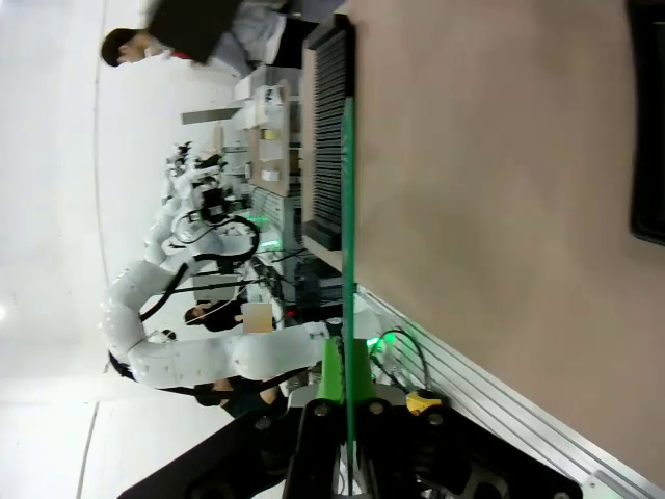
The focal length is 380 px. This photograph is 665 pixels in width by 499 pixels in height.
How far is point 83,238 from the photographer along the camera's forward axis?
423.6 cm

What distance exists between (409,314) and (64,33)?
17.518 feet

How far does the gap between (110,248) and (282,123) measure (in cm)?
393.7

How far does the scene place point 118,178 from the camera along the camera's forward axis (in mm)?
4249

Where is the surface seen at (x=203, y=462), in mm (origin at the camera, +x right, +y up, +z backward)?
(-35, -55, -86)

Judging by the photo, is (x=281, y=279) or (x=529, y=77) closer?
(x=529, y=77)

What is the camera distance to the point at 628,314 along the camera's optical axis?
0.241 metres

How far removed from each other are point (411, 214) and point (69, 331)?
5667 millimetres

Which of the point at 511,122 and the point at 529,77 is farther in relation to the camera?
the point at 511,122

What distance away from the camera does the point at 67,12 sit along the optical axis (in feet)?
10.292

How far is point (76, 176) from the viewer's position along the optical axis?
3956mm

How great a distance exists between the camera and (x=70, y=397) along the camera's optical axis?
10.826 ft

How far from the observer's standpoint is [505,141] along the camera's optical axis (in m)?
0.359

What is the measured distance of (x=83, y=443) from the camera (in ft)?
8.926

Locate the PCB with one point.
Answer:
(347, 229)

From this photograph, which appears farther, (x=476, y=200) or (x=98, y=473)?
(x=98, y=473)

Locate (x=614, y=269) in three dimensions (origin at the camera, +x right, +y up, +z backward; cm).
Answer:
(23.8, -1.0, -25.4)

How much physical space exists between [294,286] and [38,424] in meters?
3.298
